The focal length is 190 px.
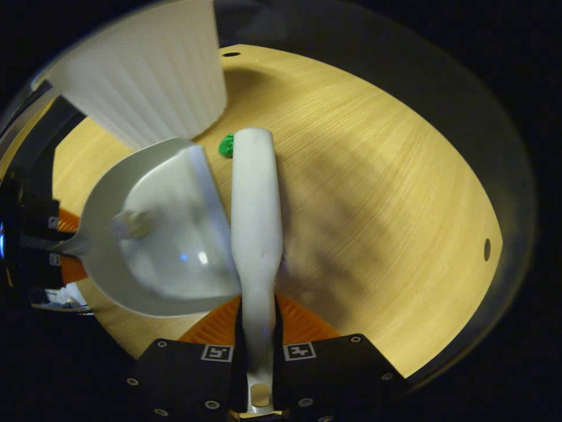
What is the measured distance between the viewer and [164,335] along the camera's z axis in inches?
6.20

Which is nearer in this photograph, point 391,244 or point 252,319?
point 252,319

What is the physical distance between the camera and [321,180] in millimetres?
226

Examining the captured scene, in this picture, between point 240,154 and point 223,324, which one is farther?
point 240,154

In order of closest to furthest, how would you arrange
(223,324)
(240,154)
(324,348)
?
(324,348) → (223,324) → (240,154)

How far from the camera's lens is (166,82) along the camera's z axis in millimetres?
106

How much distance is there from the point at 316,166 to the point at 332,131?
0.256 feet

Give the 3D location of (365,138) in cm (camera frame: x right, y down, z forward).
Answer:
(13.5, -12.6, 24.9)

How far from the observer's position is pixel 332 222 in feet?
0.702

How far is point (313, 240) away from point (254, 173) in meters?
0.118

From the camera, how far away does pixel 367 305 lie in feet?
0.619

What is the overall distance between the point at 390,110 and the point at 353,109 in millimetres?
95

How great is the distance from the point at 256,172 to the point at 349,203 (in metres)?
0.140

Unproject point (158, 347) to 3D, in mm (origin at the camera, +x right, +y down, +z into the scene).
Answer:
(-54, 74, 51)

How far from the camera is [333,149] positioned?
240 mm

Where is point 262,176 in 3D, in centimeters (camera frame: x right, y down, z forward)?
(-1.2, -2.7, 12.8)

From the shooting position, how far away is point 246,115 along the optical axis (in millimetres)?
247

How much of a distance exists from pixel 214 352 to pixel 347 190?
0.738 feet

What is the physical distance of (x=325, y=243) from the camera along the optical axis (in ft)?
0.680

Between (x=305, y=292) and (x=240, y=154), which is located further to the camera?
(x=305, y=292)

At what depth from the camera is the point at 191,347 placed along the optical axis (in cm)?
5.8

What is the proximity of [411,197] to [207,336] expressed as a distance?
295 mm

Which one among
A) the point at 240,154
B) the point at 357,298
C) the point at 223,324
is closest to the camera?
the point at 223,324
